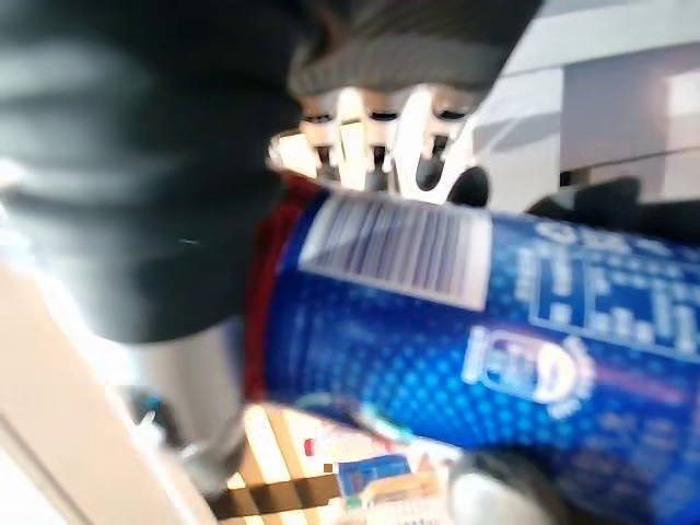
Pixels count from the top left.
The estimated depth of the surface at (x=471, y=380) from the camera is 71 millimeters.
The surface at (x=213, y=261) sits 65 millimeters from the camera.
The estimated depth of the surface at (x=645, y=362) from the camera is 66 millimeters.
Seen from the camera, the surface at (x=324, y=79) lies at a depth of 79 millimeters.
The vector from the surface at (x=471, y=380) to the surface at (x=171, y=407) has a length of 63 millimeters.
